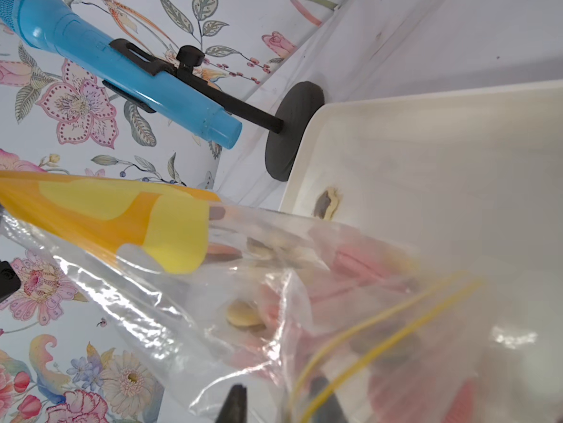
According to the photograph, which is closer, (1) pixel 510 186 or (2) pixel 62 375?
(1) pixel 510 186

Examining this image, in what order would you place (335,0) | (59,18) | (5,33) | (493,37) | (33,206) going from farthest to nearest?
1. (5,33)
2. (335,0)
3. (59,18)
4. (493,37)
5. (33,206)

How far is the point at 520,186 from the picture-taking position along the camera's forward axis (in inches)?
5.56

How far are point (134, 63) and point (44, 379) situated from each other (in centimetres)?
66.5

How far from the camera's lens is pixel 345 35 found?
0.34m

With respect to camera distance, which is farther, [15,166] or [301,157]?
[15,166]

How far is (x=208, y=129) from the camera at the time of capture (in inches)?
10.74

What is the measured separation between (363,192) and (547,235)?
12.1 cm

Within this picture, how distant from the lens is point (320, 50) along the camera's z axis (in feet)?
1.26

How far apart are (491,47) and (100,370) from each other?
811 mm

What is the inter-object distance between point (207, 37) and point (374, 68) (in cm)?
38.1

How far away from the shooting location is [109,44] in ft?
0.89

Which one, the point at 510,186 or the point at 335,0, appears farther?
the point at 335,0

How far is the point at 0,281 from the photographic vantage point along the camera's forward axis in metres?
0.19

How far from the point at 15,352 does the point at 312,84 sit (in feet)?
2.37

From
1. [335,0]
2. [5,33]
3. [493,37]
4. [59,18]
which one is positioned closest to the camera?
[493,37]

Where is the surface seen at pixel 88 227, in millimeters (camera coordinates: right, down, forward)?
(-77, 6, 125)

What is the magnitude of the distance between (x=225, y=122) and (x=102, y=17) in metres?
0.48

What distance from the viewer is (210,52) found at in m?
0.59

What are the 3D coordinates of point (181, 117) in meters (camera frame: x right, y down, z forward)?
(-0.085, -0.074, 0.272)

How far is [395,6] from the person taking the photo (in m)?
0.27

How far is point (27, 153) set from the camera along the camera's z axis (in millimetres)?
620

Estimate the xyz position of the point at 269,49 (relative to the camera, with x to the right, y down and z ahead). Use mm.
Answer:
(-21, -248, 540)
